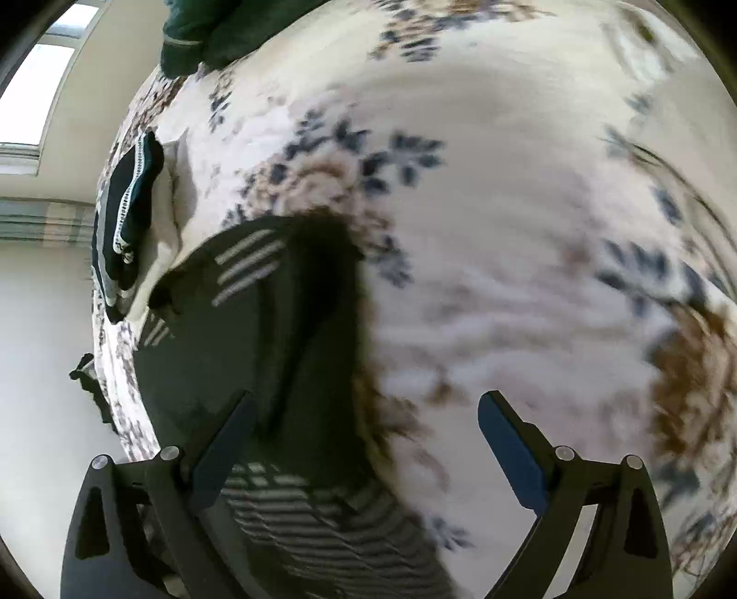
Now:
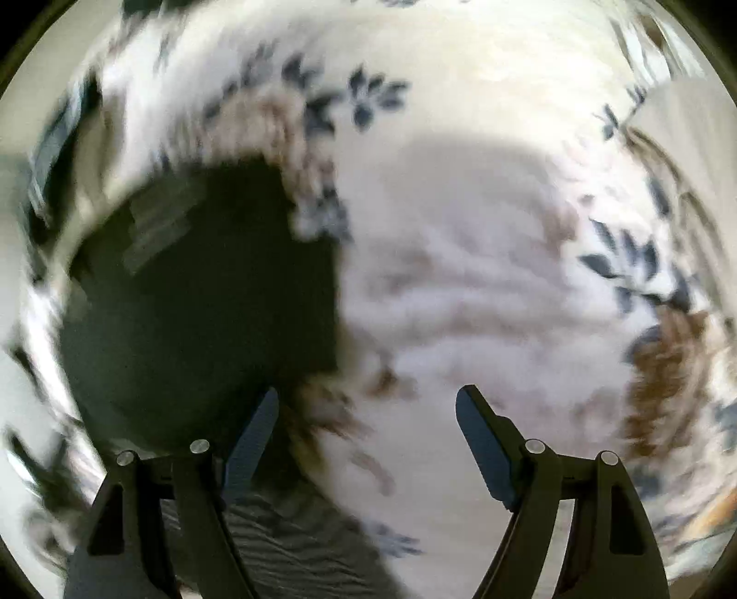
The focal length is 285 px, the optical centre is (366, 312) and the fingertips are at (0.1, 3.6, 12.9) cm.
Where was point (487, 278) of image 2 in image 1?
[516, 301]
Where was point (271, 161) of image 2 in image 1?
[337, 214]
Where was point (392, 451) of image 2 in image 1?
[448, 450]
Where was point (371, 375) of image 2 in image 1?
[432, 386]
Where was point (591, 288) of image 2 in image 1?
[607, 300]
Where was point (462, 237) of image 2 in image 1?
[495, 269]
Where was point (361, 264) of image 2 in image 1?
[419, 297]
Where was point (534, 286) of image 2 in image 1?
[556, 304]
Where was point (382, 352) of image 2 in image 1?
[439, 367]
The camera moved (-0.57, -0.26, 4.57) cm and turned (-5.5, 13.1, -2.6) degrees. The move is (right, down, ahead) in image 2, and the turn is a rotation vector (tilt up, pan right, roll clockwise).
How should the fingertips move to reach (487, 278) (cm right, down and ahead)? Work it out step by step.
In image 1: (516, 301)
Lens distortion: too large to triangulate
Depth ~ 15.3 cm
Right of the camera ~ 7.0 cm
Down from the camera ~ -2.0 cm
From the fingertips = (right, down, depth) - fingertips = (7.0, -2.0, 15.3) - (0.1, 3.6, 12.9) = (6.9, -5.6, 2.4) cm
Between the fingers? no
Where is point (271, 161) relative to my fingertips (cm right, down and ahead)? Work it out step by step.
In image 1: (337, 214)
Lens distortion: too large to triangulate
Depth ~ 17.5 cm
Right of the camera ~ -6.8 cm
Down from the camera ~ -10.8 cm
From the fingertips = (right, down, depth) - fingertips = (-6.8, -10.8, 17.5) - (0.1, 3.6, 12.9) = (-6.9, -14.4, 4.6) cm
Between the fingers? no
